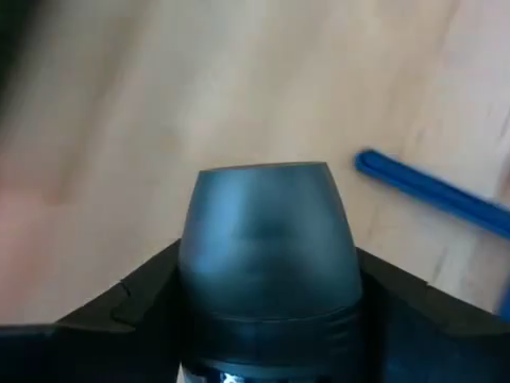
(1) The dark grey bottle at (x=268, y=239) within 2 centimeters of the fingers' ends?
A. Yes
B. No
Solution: B.
